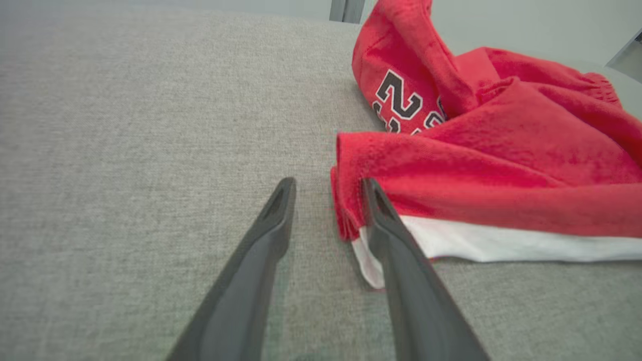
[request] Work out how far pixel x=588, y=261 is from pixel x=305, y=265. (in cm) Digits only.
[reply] 15.5
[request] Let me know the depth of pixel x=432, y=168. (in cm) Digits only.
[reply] 11.6
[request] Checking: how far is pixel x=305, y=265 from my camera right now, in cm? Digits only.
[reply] 10.6
